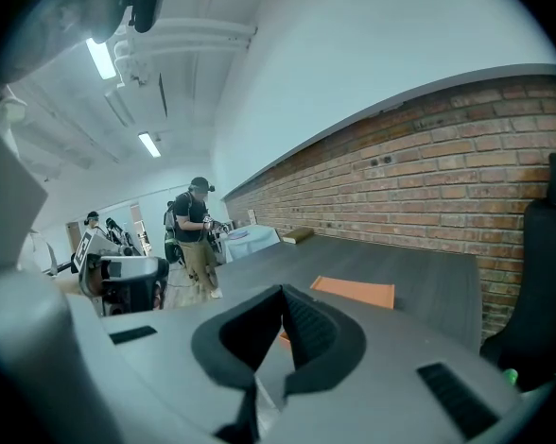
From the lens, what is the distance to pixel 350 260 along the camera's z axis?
647 mm

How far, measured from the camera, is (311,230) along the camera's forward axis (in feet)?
3.804

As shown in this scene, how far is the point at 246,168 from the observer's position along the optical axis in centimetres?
170.9

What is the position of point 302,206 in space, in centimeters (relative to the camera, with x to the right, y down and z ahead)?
(20.7, -13.4, 120.6)

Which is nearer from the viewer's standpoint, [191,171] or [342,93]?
[342,93]

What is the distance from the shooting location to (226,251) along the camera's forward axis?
1537 mm

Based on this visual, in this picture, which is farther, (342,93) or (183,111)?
(183,111)

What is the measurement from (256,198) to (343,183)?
1.422m

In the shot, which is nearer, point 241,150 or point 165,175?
point 241,150

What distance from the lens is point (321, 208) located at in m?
1.024

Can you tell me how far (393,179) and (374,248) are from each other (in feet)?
1.219

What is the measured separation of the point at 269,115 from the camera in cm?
98.8

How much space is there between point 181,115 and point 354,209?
335.3 cm

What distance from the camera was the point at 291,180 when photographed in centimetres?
123.1

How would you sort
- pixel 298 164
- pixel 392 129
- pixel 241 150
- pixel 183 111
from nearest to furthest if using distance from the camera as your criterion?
pixel 392 129 < pixel 298 164 < pixel 241 150 < pixel 183 111

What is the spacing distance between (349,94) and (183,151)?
4697 millimetres

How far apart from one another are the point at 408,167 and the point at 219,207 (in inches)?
166.10

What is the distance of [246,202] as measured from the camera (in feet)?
8.157

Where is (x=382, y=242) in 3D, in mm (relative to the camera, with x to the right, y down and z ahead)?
(578, 117, 679)

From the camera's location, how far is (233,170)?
86.53 inches

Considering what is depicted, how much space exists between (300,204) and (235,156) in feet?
4.407

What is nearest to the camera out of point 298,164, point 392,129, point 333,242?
point 392,129

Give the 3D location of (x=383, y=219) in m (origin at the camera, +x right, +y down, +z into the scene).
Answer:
(0.558, -0.009, 0.649)
